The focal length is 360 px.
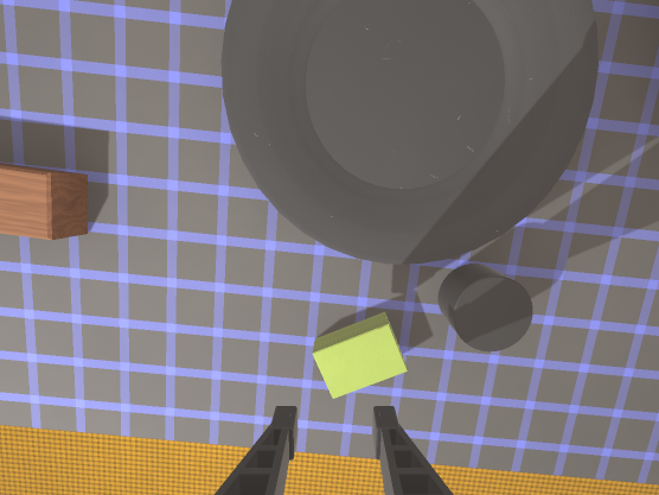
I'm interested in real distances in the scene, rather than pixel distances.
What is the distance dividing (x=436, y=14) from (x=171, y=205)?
0.174 m

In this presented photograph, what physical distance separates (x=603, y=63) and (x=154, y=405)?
1.071ft

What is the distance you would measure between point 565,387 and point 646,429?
63mm

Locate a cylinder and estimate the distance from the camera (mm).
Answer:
[485, 306], 180 mm

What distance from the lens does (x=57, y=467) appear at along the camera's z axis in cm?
110.6

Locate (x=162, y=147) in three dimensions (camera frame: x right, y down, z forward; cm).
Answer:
(-9.1, -5.5, 20.7)

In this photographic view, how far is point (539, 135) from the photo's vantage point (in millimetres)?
186

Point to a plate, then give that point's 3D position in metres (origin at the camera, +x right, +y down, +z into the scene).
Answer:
(408, 102), at (0.042, -0.076, 0.194)

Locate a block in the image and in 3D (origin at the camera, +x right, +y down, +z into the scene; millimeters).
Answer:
(358, 355), at (16, 60, 199)

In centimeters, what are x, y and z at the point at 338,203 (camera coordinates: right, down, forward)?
(0.5, -2.3, 19.7)

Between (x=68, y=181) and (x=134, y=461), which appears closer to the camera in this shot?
(x=68, y=181)

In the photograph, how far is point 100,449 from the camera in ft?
3.580

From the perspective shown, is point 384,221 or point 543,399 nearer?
point 384,221

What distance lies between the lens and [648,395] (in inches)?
8.58

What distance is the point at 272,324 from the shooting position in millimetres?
221

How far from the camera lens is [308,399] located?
22.8cm

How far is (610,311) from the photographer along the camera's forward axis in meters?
0.211

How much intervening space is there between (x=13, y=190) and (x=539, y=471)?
34.4 centimetres

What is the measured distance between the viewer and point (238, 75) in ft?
0.606

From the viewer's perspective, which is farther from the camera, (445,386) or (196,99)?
(445,386)
